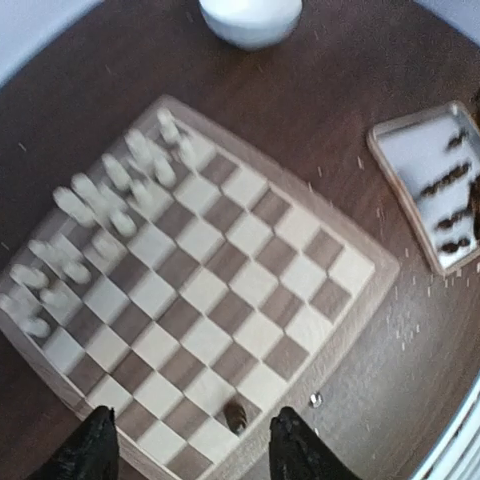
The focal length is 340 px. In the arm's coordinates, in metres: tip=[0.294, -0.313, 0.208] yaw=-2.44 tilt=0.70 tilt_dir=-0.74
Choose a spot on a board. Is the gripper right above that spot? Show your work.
Board: at (244, 285)
Spot straight below the gripper: (217, 371)
Error right in the image ≈ 0.023 m
Error up in the image ≈ 0.070 m
Image right, in the arm's axes = (cos(yaw), sin(yaw)) = (cos(-2.44), sin(-2.44)) = (-0.764, -0.645)
Image up, in the arm's axes = (-sin(yaw), cos(yaw)) = (0.645, -0.764)
Move = error right * image right + error up * image up = 0.023 * (-0.764, -0.645) + 0.070 * (0.645, -0.764) = (0.028, -0.068) m
Target = tip + move = (0.294, -0.313) + (0.028, -0.068) = (0.322, -0.381) m
Distance to move = sqrt(0.028^2 + (-0.068)^2) = 0.074 m
Lined up (within 0.02 m)? 0.074 >= 0.02, so no
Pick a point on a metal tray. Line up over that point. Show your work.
Metal tray: at (408, 145)
Spot straight below the gripper: (217, 371)
Error right in the image ≈ 0.222 m
Error up in the image ≈ 0.222 m
Image right, in the arm's axes = (cos(yaw), sin(yaw)) = (cos(-2.44), sin(-2.44)) = (-0.764, -0.645)
Image up, in the arm's axes = (-sin(yaw), cos(yaw)) = (0.645, -0.764)
Move = error right * image right + error up * image up = 0.222 * (-0.764, -0.645) + 0.222 * (0.645, -0.764) = (-0.026, -0.313) m
Target = tip + move = (0.294, -0.313) + (-0.026, -0.313) = (0.268, -0.626) m
Distance to move = sqrt((-0.026)^2 + (-0.313)^2) = 0.314 m
Lined up already (within 0.02 m)? 0.314 >= 0.02, so no
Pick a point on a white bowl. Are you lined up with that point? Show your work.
White bowl: at (248, 24)
Spot straight below the gripper: (217, 371)
Error right in the image ≈ 0.044 m
Error up in the image ≈ 0.332 m
Image right, in the arm's axes = (cos(yaw), sin(yaw)) = (cos(-2.44), sin(-2.44)) = (-0.764, -0.645)
Image up, in the arm's axes = (-sin(yaw), cos(yaw)) = (0.645, -0.764)
Move = error right * image right + error up * image up = 0.044 * (-0.764, -0.645) + 0.332 * (0.645, -0.764) = (0.181, -0.282) m
Target = tip + move = (0.294, -0.313) + (0.181, -0.282) = (0.475, -0.595) m
Distance to move = sqrt(0.181^2 + (-0.282)^2) = 0.335 m
Lined up (within 0.02 m)? 0.335 >= 0.02, so no
